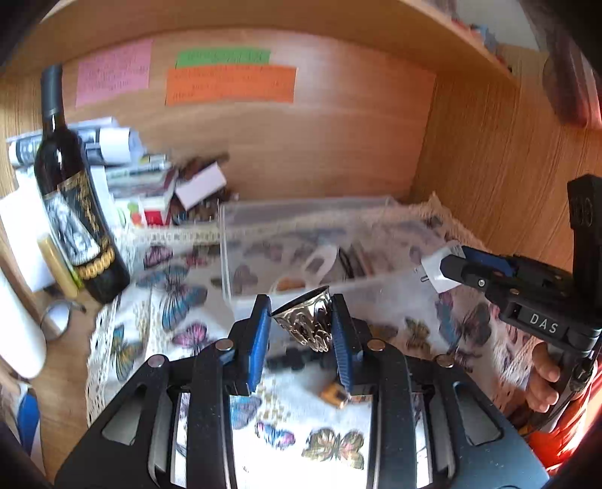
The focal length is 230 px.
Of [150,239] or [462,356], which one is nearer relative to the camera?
[462,356]

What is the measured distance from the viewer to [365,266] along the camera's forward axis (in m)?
0.302

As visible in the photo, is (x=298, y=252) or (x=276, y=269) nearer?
(x=276, y=269)

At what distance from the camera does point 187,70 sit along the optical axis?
0.241 meters

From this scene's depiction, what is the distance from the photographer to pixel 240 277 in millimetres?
275

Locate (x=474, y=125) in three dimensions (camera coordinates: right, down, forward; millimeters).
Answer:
(328, -222, 303)

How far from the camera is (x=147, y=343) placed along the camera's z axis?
0.589 feet

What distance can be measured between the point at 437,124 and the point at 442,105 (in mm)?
47

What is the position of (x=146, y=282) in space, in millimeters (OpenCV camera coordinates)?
(-187, 48, 230)

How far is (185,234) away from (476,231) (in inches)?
19.57

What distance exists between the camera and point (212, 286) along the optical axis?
25.7 cm

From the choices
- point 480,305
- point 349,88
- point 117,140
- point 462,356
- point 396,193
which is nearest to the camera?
point 117,140

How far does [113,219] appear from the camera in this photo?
217mm

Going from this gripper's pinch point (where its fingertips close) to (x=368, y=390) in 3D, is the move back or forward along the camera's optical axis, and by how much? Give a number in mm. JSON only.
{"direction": "back", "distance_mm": 68}

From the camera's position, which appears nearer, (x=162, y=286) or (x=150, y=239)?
(x=162, y=286)

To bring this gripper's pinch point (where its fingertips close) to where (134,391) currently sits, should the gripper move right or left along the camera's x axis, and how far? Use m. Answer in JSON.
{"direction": "left", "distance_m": 0.051}

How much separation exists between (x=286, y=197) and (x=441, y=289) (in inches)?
13.01

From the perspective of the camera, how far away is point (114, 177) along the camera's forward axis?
0.202 metres

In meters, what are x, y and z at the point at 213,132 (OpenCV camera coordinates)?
(-0.140, -0.176, 0.320)

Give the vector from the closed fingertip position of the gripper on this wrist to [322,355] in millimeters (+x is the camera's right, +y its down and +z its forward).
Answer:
(20, 72, 71)

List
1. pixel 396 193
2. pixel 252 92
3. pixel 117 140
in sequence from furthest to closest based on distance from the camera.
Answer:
pixel 396 193 > pixel 252 92 > pixel 117 140

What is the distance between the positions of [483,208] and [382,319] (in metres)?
0.303

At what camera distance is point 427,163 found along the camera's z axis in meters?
0.449

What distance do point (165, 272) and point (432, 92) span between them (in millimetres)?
604

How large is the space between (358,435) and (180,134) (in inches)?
17.35

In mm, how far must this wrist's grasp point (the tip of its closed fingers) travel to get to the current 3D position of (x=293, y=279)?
103

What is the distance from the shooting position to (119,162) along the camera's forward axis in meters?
0.205
